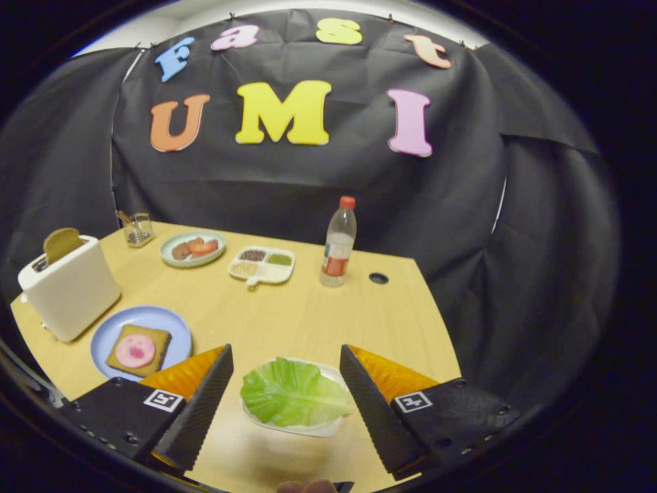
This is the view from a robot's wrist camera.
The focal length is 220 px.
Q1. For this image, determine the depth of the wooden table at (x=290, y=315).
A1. Its depth is about 40.8 centimetres.

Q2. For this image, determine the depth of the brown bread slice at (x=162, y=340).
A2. Its depth is about 23.9 centimetres.

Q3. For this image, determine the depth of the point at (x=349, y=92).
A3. Its depth is about 58.7 centimetres.

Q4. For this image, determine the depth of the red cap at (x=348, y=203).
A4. Its depth is about 44.0 centimetres.

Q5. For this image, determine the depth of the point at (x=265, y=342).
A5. Its depth is about 33.0 centimetres.

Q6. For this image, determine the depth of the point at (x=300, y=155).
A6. Its depth is about 71.1 centimetres.

